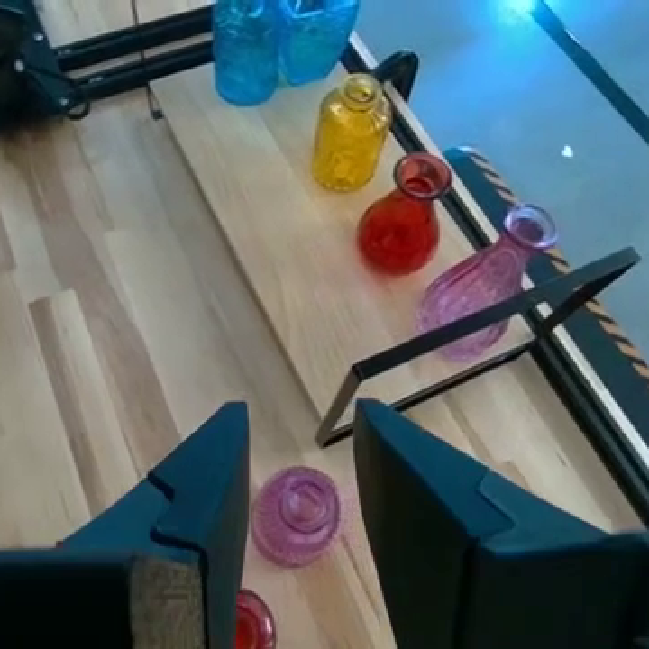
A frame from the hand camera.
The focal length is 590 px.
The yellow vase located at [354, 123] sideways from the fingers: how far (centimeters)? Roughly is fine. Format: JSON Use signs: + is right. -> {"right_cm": 7}
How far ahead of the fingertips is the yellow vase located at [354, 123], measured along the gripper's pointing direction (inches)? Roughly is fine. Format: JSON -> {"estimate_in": 16}
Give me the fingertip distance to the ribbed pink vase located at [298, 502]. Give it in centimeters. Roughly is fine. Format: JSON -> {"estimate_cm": 27}
